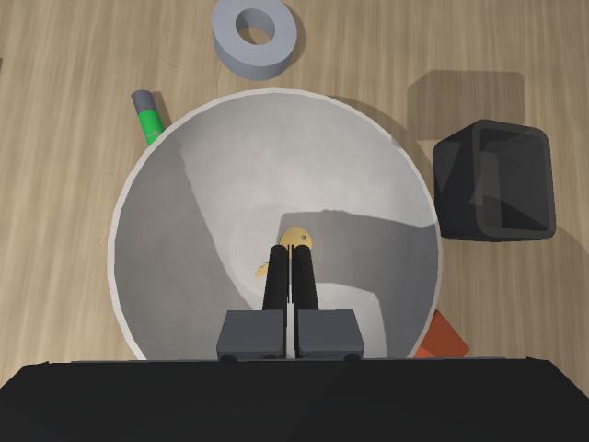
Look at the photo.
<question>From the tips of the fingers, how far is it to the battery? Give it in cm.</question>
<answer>15.2 cm</answer>
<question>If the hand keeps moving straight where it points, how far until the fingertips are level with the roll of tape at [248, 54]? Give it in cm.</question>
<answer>11.9 cm</answer>
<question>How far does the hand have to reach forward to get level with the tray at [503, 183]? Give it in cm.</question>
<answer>13.1 cm</answer>
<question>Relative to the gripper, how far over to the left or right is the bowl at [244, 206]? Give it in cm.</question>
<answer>left 3.6 cm</answer>
